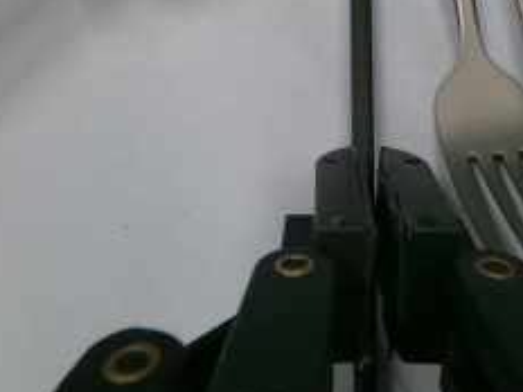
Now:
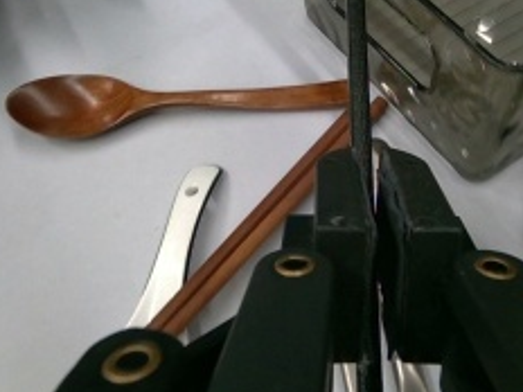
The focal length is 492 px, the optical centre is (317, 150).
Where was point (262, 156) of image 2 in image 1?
out of view
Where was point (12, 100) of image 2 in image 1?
out of view
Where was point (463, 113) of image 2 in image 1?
out of view
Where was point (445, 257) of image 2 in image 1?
on the gripper
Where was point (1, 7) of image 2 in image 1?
out of view
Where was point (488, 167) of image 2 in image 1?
out of view
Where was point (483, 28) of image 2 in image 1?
out of view
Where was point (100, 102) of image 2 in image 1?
out of view
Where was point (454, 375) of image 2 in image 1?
on the gripper
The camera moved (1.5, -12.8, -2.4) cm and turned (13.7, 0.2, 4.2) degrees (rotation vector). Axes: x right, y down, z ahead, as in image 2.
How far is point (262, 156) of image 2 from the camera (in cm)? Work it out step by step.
In image 1: out of view, so can't triangulate
Depth ~ 24.1 cm
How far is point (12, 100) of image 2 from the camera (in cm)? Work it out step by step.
In image 1: out of view, so can't triangulate
Depth ~ 25.5 cm
